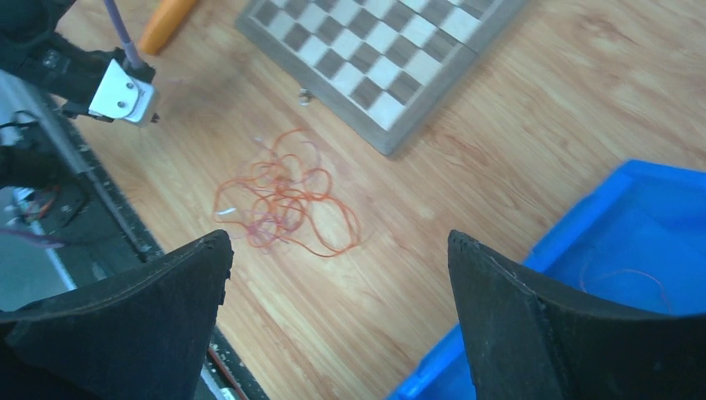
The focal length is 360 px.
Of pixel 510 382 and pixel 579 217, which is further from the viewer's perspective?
pixel 579 217

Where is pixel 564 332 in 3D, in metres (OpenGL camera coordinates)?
(0.040, -0.025, -0.066)

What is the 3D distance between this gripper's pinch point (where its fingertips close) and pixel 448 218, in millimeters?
267

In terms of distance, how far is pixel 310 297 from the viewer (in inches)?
16.97

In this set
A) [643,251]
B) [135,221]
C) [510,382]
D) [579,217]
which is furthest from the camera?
[135,221]

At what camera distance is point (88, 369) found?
0.226 ft

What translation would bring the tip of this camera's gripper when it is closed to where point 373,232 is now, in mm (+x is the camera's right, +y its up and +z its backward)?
(34, -22, -266)

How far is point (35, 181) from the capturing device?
0.551 meters

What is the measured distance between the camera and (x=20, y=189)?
0.607 meters

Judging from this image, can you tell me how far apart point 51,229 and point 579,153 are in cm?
75.1

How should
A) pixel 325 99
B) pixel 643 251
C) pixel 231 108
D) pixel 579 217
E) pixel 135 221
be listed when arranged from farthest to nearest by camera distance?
pixel 135 221, pixel 231 108, pixel 325 99, pixel 643 251, pixel 579 217

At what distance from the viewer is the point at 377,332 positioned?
40.2 cm

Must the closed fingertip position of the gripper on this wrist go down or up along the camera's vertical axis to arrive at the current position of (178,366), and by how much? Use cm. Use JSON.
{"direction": "down", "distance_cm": 3.1}

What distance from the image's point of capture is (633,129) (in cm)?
34.5

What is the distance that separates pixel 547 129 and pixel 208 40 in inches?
18.36

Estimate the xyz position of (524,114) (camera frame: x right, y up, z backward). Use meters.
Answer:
(0.185, 0.088, -0.377)

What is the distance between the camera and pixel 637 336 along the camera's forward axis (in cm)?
4.9

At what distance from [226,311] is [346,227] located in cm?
19.6

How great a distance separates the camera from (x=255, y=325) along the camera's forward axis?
1.476 ft

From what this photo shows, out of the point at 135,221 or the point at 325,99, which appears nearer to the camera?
the point at 325,99

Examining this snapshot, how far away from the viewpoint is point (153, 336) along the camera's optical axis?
9.1 centimetres

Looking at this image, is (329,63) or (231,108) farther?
(231,108)

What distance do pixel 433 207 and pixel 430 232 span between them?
0.094 feet

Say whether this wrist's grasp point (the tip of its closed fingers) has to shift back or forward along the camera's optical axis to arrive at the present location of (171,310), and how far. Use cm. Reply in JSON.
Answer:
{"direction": "back", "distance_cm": 5.0}

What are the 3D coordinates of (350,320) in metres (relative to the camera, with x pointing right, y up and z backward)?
(0.002, -0.141, -0.413)

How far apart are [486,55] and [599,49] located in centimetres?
10.8

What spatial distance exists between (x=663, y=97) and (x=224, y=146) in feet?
1.634
